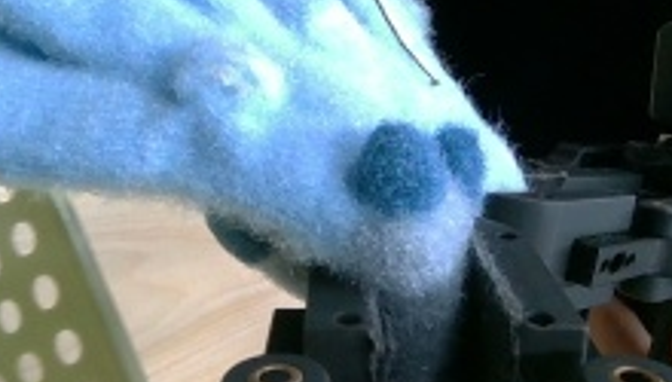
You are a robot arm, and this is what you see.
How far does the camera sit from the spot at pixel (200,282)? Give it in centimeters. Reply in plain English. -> The distance from the camera to the spot at pixel (200,282) is 32cm.
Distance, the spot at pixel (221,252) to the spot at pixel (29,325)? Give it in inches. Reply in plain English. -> Between the spot at pixel (221,252) and the spot at pixel (29,325), the distance is 7in.
